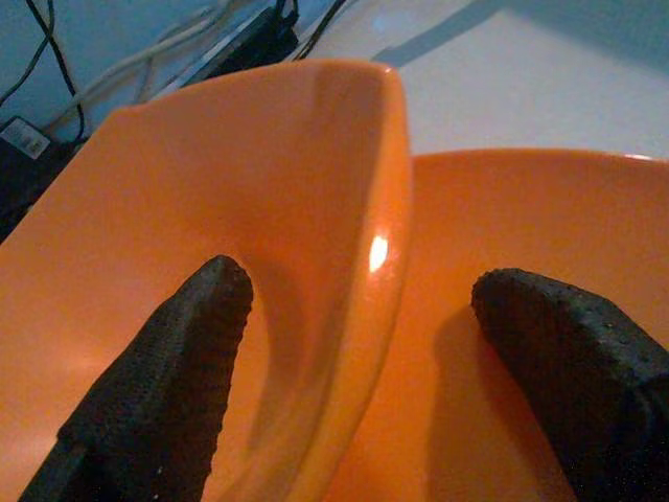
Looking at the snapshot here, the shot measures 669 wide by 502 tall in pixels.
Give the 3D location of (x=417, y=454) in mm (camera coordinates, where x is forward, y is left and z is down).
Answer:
(89, -17, 42)

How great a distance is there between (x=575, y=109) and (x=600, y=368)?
137 mm

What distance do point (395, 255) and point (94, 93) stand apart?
1.542 ft

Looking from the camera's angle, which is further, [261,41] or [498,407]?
[261,41]

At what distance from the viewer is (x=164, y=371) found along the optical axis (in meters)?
0.06

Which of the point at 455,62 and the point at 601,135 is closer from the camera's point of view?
the point at 601,135

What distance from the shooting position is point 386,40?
0.986ft

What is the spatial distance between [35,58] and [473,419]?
0.50 metres

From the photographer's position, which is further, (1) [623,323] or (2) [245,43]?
(2) [245,43]

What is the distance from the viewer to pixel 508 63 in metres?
0.21

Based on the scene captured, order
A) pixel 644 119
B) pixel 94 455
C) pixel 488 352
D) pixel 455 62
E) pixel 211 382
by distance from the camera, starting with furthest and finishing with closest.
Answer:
pixel 455 62 > pixel 644 119 > pixel 488 352 > pixel 211 382 > pixel 94 455

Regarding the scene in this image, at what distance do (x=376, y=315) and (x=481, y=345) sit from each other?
45mm

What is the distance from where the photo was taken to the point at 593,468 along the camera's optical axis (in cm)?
6.5

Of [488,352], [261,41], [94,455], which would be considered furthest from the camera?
[261,41]

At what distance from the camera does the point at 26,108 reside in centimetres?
43.1

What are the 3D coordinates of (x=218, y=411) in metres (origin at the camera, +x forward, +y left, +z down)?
(0.081, 0.023, 0.030)

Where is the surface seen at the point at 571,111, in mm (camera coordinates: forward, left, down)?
(165, -92, -56)

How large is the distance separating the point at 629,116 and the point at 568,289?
10.8cm

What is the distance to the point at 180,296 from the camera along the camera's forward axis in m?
0.08

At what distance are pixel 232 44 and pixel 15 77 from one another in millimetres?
219

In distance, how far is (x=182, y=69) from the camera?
43.0 cm

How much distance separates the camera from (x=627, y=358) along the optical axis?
0.200ft

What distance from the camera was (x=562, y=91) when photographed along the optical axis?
0.17 m
